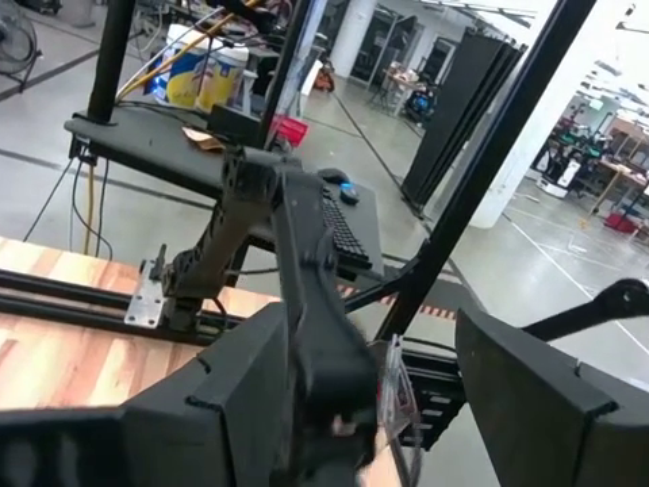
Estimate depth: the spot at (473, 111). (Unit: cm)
349.5 cm

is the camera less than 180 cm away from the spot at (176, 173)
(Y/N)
Y

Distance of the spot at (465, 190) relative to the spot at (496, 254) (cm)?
342.2 cm

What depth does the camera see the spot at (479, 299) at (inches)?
116.2 in

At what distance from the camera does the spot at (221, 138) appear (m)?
1.165 m

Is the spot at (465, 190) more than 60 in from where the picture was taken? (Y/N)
N

